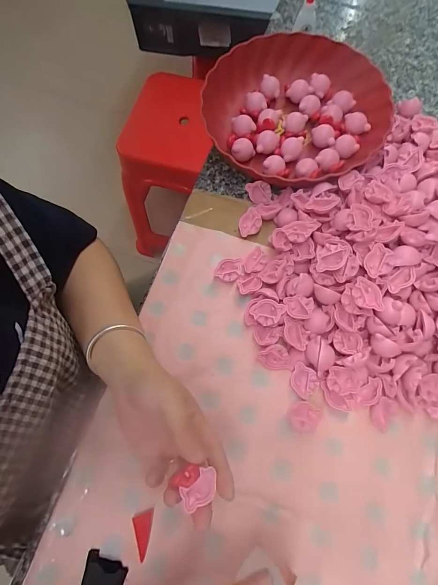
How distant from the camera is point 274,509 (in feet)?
1.036

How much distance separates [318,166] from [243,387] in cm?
28.8

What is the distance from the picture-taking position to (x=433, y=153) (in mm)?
398

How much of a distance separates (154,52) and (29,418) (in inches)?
35.23

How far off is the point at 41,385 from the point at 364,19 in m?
0.690

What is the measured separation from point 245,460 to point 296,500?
2.32 inches

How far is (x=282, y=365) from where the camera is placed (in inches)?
14.05

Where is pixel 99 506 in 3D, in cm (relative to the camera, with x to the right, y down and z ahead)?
(-11.8, 21.1, 32.2)

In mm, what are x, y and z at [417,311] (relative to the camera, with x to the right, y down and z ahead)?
(202, 19, 333)

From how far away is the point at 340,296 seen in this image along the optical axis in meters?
0.336

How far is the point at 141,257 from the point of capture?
1.152m

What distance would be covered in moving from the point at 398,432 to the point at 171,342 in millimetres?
256

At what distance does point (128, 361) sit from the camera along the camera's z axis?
316 mm

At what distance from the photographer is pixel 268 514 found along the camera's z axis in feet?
1.031

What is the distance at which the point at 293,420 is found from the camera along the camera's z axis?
0.330m

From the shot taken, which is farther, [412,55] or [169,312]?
[412,55]

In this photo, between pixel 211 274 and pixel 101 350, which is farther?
pixel 211 274

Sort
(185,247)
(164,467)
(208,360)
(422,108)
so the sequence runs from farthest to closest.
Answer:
1. (422,108)
2. (185,247)
3. (208,360)
4. (164,467)

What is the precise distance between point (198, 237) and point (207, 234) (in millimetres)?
13

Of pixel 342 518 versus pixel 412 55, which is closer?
pixel 342 518

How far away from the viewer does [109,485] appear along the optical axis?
0.325 m

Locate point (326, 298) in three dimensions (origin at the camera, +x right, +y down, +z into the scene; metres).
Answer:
(0.113, 0.007, 0.343)

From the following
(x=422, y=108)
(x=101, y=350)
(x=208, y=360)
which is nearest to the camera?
(x=101, y=350)
